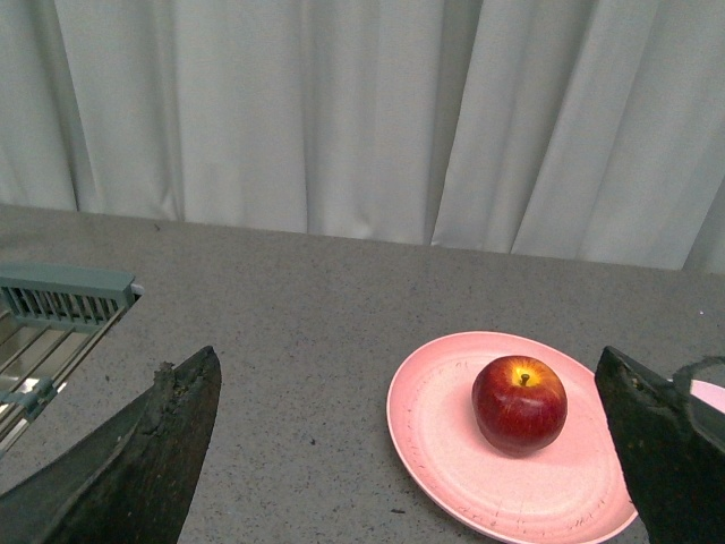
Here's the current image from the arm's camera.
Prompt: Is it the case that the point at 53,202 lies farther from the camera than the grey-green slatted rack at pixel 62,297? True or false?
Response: true

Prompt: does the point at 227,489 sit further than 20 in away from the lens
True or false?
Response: false

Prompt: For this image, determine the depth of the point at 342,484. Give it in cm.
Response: 37.6 cm

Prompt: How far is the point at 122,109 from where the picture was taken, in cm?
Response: 66.1 cm

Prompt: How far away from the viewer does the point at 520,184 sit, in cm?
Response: 65.9 cm

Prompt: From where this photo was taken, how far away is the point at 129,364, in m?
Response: 0.484 m

